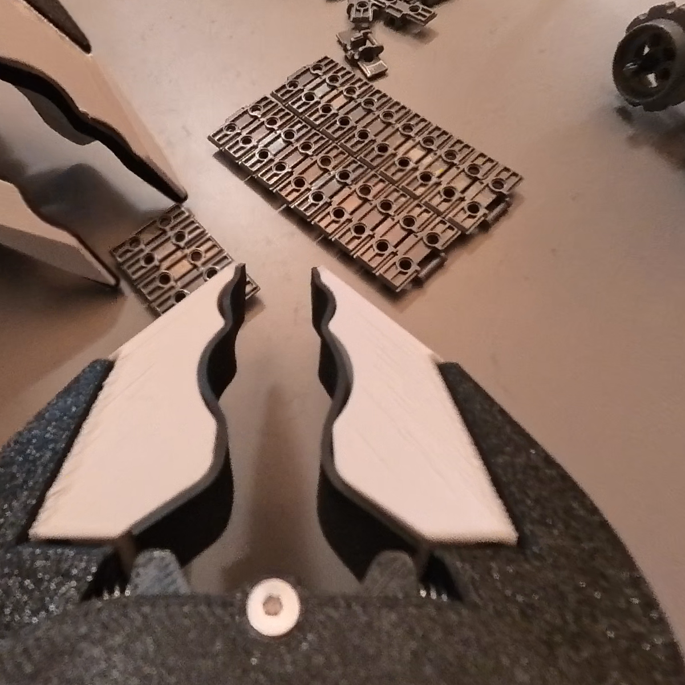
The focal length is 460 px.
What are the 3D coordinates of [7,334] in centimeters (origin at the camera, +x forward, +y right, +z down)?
(17.6, -14.2, -0.4)

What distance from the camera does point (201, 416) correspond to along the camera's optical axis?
0.261ft

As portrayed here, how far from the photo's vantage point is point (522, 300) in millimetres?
186

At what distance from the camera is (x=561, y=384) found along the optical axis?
0.17 meters

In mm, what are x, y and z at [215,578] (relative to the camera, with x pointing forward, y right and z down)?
(148, -42, 75)

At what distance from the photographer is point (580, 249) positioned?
19.5cm

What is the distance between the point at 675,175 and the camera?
0.683ft

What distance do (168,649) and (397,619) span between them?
25mm

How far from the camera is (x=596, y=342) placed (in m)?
0.18

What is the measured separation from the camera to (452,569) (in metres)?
0.07

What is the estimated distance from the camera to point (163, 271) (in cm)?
18.0

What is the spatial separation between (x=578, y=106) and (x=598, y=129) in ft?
0.05

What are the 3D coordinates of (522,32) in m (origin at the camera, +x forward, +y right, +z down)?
(0.242, 0.090, -0.162)

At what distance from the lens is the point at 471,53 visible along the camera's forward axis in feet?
0.78
